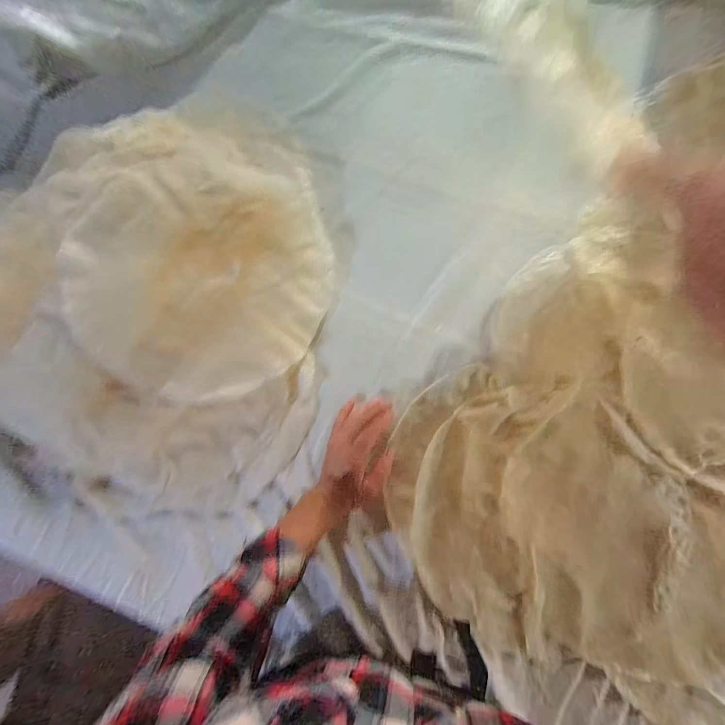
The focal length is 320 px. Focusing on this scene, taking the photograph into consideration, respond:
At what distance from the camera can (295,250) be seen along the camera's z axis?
455 millimetres

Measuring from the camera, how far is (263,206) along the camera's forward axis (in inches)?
17.63

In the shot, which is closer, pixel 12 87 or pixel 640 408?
pixel 640 408

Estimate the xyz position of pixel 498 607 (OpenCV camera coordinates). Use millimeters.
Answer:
(169, 305, 400)

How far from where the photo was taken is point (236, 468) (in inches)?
17.57

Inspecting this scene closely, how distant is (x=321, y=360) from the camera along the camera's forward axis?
458 mm

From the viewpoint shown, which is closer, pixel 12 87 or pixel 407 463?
pixel 407 463

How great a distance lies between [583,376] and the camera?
0.424m

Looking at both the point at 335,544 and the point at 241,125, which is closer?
the point at 335,544

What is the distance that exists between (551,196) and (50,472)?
2.614 feet

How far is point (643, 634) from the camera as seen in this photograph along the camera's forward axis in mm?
381

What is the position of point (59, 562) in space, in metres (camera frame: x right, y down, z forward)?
(-0.419, 0.277, 0.445)

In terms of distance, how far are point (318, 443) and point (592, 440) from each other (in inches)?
14.23

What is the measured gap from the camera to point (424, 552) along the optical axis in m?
0.411

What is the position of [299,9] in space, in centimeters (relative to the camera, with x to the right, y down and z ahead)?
(-10.3, -57.8, 52.6)

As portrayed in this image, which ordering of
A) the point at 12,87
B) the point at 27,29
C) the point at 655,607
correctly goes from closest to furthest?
the point at 655,607 < the point at 27,29 < the point at 12,87

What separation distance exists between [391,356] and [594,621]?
0.409m

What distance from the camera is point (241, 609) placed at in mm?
305

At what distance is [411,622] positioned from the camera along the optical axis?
1.324 ft

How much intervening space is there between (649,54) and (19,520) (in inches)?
44.26

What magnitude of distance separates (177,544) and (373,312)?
425mm

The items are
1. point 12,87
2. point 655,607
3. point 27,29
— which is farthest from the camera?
point 12,87

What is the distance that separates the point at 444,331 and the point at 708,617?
454mm
